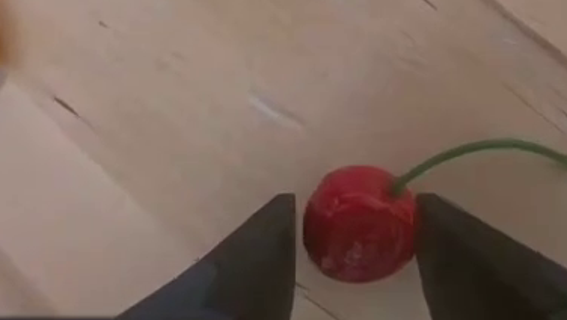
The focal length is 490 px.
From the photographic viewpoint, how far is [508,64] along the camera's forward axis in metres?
0.100

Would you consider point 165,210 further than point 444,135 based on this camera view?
Yes

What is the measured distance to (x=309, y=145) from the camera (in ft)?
0.376

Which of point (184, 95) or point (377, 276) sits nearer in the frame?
point (377, 276)

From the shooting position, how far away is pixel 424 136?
0.350 feet

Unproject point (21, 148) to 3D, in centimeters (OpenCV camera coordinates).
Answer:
(-7.1, -0.3, 13.9)

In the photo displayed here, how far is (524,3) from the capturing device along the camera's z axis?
0.322 ft

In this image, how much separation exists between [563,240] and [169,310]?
0.083 m

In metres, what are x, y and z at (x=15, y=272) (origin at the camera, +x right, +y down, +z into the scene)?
(-0.074, 0.031, 0.143)

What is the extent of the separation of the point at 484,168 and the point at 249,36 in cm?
6.2

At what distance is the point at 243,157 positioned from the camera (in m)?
0.120

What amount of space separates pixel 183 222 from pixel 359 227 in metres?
0.050

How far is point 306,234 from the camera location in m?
0.102

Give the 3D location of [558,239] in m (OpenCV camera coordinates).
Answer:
(0.058, 0.017, 0.101)

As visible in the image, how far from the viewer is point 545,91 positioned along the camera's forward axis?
9.9 cm

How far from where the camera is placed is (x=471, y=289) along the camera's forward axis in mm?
76

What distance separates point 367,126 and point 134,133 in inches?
2.34

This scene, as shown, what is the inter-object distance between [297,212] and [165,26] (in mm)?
57

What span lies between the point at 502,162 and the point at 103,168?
0.098 metres

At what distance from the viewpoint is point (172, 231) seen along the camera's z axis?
0.127 meters
